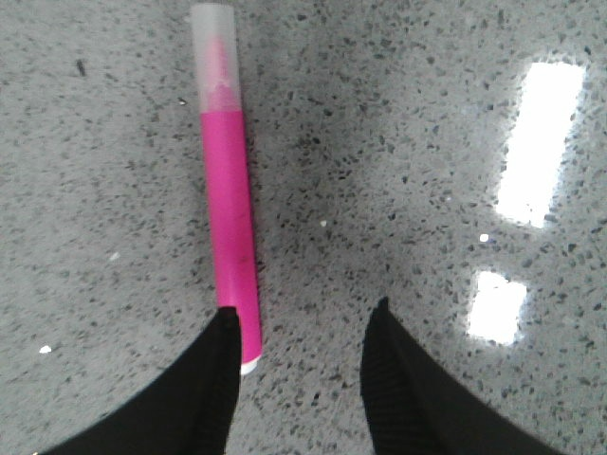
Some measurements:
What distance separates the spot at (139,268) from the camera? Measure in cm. Depth: 19.5 centimetres.
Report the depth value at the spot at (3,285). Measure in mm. Maybe 213 millimetres.
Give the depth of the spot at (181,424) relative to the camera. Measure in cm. Depth: 6.7 centimetres.
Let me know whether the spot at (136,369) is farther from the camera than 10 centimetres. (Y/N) Y
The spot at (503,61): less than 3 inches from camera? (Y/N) N
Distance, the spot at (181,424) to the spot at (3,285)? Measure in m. Approximately 0.188 metres.
